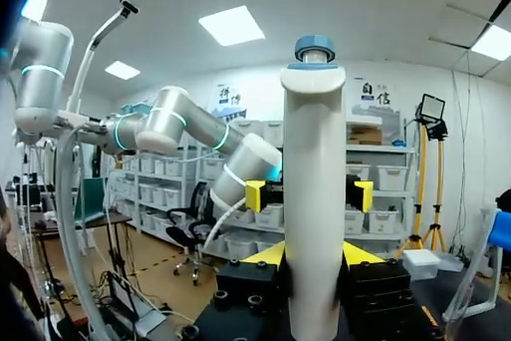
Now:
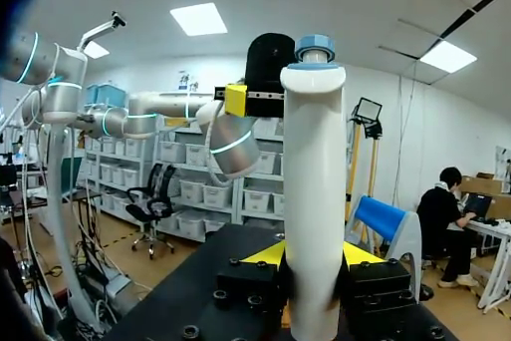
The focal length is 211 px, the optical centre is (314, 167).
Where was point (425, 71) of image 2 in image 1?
[477, 61]
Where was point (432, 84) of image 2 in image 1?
[484, 76]
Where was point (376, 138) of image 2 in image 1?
[441, 139]
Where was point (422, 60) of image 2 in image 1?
[474, 49]
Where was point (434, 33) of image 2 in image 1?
[483, 17]
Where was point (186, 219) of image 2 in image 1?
[236, 241]
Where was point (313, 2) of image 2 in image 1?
out of view
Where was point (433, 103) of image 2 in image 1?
[488, 96]
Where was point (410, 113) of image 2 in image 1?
[468, 109]
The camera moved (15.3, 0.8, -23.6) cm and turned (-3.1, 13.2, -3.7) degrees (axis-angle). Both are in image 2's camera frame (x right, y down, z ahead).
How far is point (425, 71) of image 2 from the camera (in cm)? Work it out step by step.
Match in image 1: (477, 61)
Lens distortion: too large to triangulate
Estimated depth ≈ 253.8 cm
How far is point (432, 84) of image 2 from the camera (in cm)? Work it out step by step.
Match in image 1: (484, 76)
Lens distortion: too large to triangulate
Estimated depth ≈ 286.8 cm
